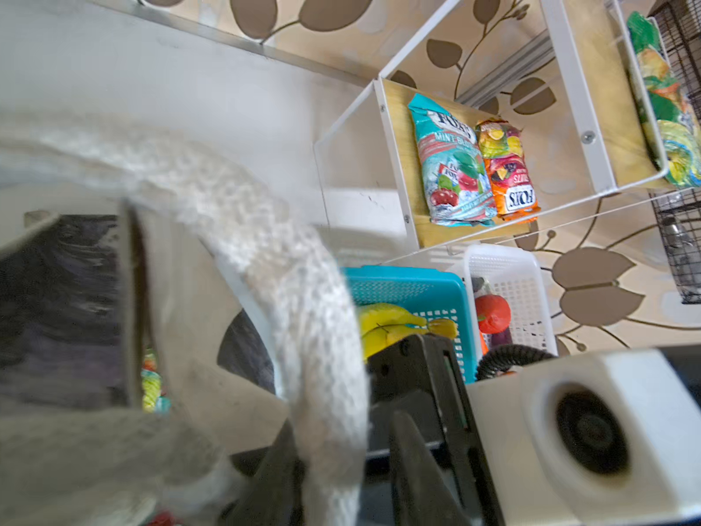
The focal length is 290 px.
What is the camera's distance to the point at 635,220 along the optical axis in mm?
525

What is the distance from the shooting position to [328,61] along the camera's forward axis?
53.8cm

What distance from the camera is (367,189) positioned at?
1.731 ft

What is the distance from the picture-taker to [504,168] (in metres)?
0.42

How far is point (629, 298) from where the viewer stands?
0.54m

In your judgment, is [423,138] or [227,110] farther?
[227,110]

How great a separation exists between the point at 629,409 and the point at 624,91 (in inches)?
13.41

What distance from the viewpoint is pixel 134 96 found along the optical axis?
34.7 cm

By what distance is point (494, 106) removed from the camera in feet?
2.32

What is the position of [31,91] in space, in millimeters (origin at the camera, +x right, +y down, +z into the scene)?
(-321, -161, 295)

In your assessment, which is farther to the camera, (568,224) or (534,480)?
(568,224)

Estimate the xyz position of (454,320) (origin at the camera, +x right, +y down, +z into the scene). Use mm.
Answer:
(162, 84, 456)

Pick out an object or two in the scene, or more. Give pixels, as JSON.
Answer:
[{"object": "white loop handle", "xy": [313, 319]}]

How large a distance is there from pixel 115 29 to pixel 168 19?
2.97 inches

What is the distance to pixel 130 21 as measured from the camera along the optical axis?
0.36 metres

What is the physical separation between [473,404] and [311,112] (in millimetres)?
481

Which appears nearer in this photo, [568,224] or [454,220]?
[454,220]

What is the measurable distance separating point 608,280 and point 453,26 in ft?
1.76
